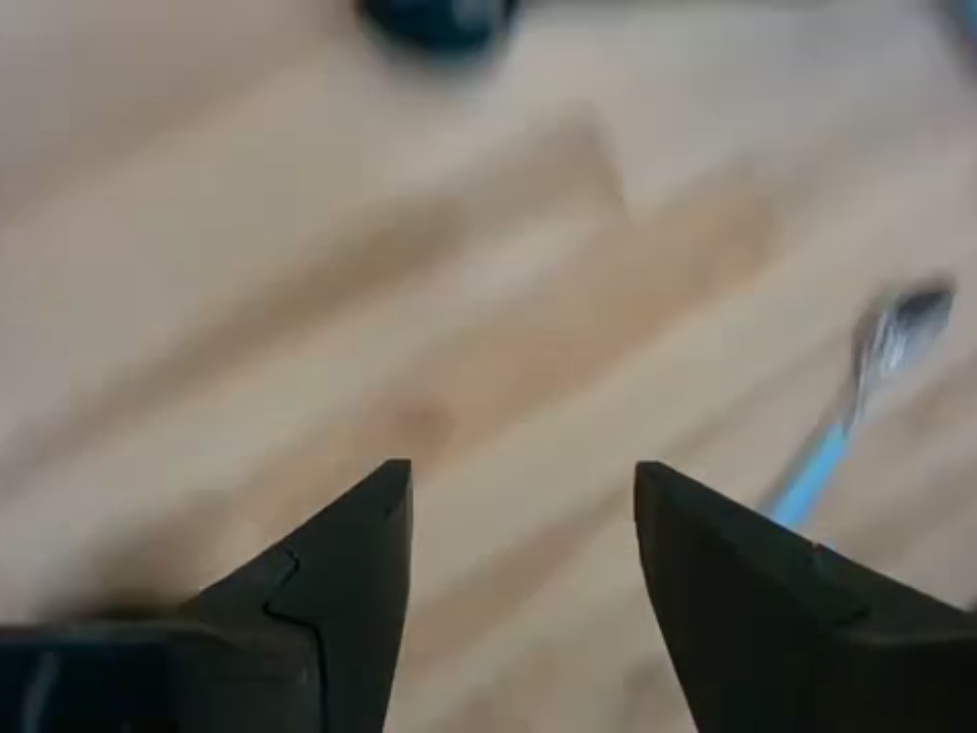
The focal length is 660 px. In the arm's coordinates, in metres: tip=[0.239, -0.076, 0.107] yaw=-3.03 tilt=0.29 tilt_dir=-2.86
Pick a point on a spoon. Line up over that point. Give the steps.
Spoon: pixel (900, 326)
Spot straight below the gripper: (395, 330)
Error right in the picture ≈ 0.216 m
Error up in the picture ≈ -0.013 m
Picture right, in the arm's axes = (cos(yaw), sin(yaw)) = (cos(-3.03), sin(-3.03)) = (-0.994, -0.111)
Picture up, in the arm's axes = (-sin(yaw), cos(yaw)) = (0.111, -0.994)
Move = error right × picture right + error up × picture up = 0.216 × (-0.994, -0.111) + (-0.013) × (0.111, -0.994) = (-0.216, -0.011) m
New position = tip + move = (0.239, -0.076) + (-0.216, -0.011) = (0.023, -0.087) m
Length of the move = √((-0.216)² + (-0.011)²) = 0.216 m
Already lined up (within 0.02 m)? 0.216 ≥ 0.02, so no
